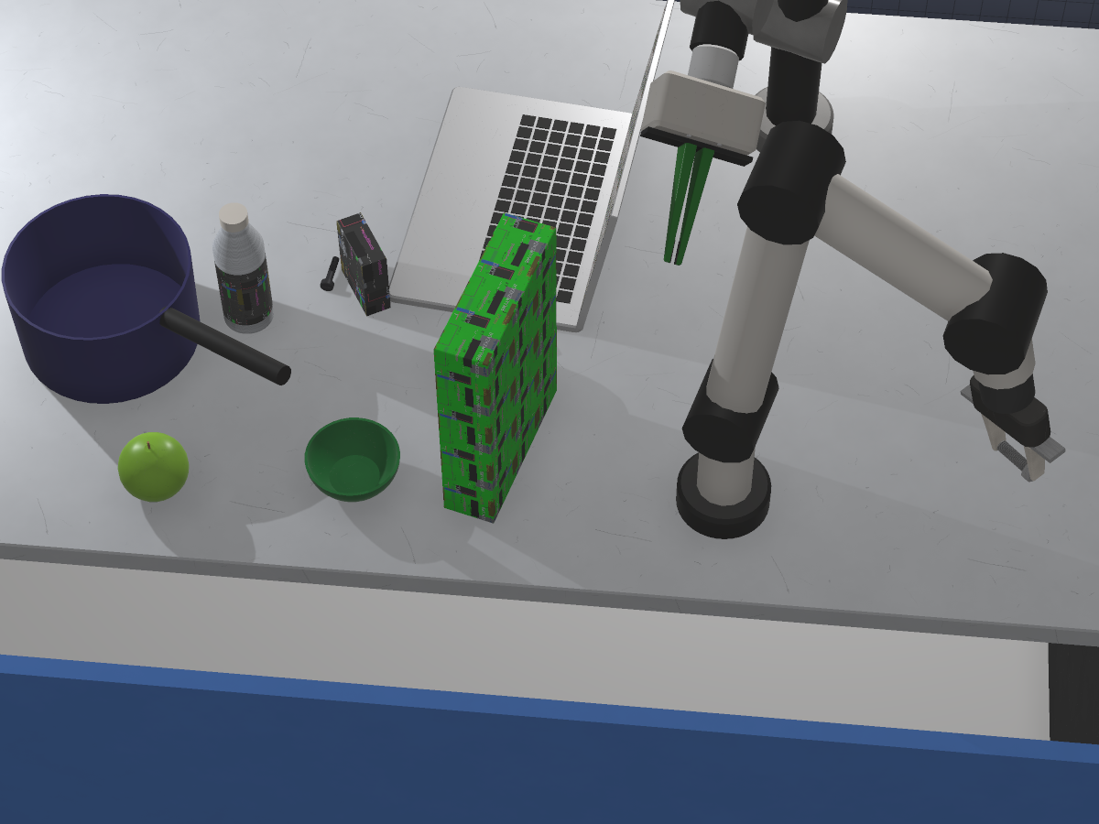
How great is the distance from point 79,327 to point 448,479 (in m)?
0.479

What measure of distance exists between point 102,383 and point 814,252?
31.44 inches

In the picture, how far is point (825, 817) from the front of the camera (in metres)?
2.542

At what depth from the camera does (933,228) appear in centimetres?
293.4

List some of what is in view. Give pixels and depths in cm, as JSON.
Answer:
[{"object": "box", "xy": [364, 264], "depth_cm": 279.6}, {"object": "bolt", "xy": [1015, 459], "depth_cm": 247.3}]

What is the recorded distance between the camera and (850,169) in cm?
298.7

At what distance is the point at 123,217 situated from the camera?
2.841 meters

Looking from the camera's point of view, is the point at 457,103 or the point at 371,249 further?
the point at 457,103

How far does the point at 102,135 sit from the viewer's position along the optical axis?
3.023m

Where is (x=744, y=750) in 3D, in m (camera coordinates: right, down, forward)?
(0.183, 0.318, 2.451)

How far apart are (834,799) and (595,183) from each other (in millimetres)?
806

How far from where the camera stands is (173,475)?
2.678 meters

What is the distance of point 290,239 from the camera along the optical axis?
2929mm

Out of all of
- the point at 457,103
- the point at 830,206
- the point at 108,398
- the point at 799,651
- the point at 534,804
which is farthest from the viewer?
the point at 799,651

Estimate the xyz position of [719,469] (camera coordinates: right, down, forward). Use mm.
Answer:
(171, 58, 2621)

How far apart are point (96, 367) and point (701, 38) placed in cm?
72.1

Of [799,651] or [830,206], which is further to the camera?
[799,651]

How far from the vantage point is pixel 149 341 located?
2737 mm
